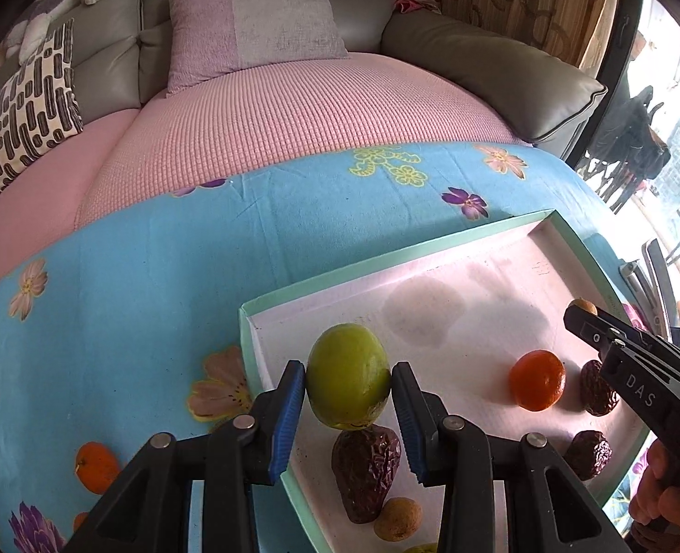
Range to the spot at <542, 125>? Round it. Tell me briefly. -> Somewhere near 37 centimetres.
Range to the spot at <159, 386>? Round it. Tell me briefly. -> Somewhere near 15 centimetres.
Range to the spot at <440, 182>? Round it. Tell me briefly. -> Somewhere near 27 centimetres.
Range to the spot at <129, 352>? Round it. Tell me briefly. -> Somewhere near 16 centimetres.
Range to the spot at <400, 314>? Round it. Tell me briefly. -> Somewhere near 18 centimetres.
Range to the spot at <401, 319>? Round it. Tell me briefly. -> Somewhere near 18 centimetres.
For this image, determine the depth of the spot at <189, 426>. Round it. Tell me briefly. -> Looks like 14 centimetres.
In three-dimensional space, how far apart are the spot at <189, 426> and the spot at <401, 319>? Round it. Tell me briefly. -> I'd say 15 centimetres.
